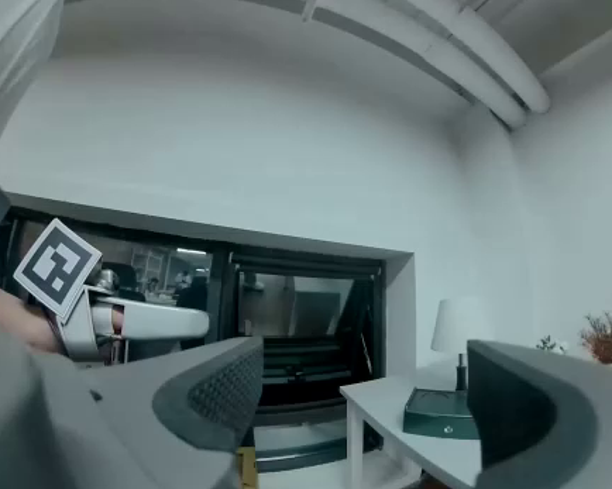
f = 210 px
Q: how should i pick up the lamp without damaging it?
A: hold it by its dark base and keep it upright so you don't squash the shade.
Q: Which sits further from the lens, the spot at pixel x=317, y=133 or the spot at pixel x=401, y=140?
A: the spot at pixel x=401, y=140
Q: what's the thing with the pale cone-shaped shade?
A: a table lamp
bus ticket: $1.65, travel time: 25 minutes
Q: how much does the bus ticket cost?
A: the bus ticket costs $1.65.
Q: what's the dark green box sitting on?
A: the white table
Q: What distance separates the spot at pixel x=457, y=193 from the camera? (in cm)
A: 120.0 centimeters
Q: What's the z-distance of the table at x=391, y=412 from the camera? (in cm)
A: 51.2 centimeters
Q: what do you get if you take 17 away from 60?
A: 60 minus 17 is 43.
Q: Find the depth of the spot at pixel x=337, y=169. (in cm)
A: 98.7 centimeters
